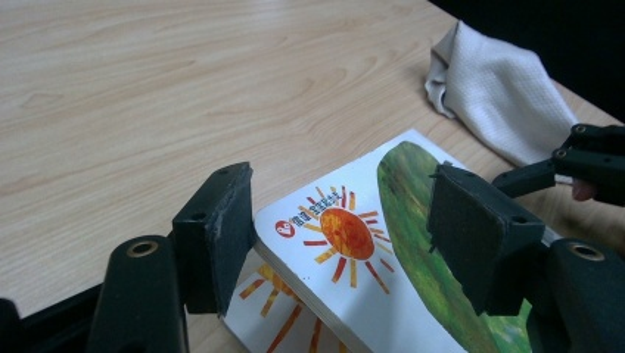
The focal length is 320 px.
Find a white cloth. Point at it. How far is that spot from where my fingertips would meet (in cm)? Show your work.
Where the fingertips would meet: pixel (339, 198), depth ≈ 11.4 cm
White cloth: pixel (488, 84), depth ≈ 27.5 cm
Forward = object depth - fingertip depth = 27.5 - 11.4 = 16.1 cm
Right of the fingertips ≈ 14.2 cm
Down from the fingertips ≈ -8.8 cm
Total distance = sqrt(forward^2 + right^2 + down^2) = sqrt(16.1^2 + 14.2^2 + (-8.8)^2) = 23.2 cm
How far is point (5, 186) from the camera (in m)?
0.155
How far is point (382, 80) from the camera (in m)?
0.301
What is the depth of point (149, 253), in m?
0.065
